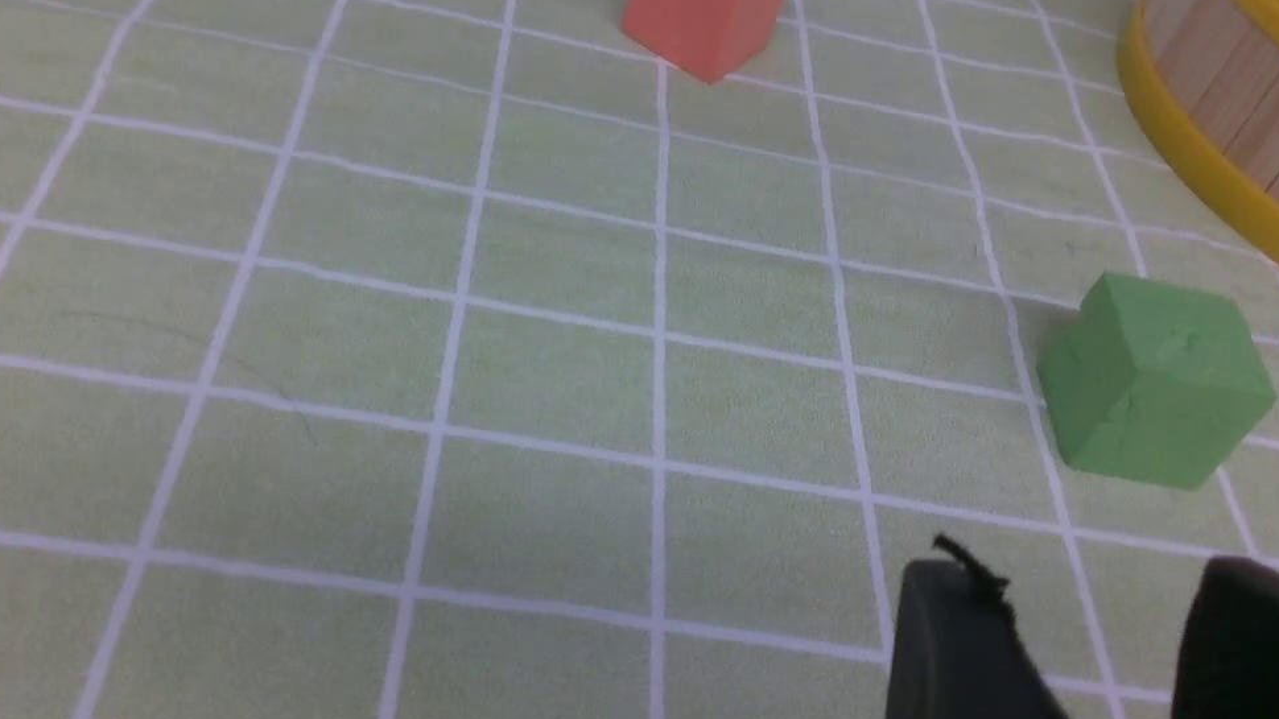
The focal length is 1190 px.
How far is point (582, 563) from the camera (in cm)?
23.7
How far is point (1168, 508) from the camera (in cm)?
28.4
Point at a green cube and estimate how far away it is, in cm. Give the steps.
Pixel: (1154, 376)
Edge pixels: (1137, 480), (1176, 286)
Size in pixels = sqrt((1176 - 1137)^2 + (480 - 286)^2) = 198 px
Actual size ≈ 4.7 cm
Depth = focal length * actual size / size in pixels = 1190 * 4.7 / 198 = 28.2 cm
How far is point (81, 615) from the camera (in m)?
0.206
